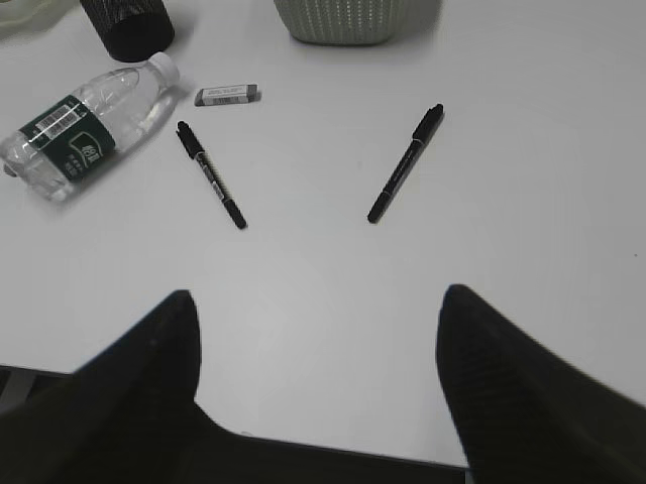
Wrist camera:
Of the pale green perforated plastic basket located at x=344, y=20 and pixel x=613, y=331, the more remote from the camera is the pale green perforated plastic basket located at x=344, y=20.
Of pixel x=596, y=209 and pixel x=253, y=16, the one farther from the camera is pixel x=253, y=16.
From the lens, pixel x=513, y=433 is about three inches away.
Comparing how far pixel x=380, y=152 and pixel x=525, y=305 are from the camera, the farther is pixel x=380, y=152.
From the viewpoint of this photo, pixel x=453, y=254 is fifteen inches away.
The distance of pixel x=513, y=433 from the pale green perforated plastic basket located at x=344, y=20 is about eighteen inches.
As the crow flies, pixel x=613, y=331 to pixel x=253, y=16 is nineteen inches.
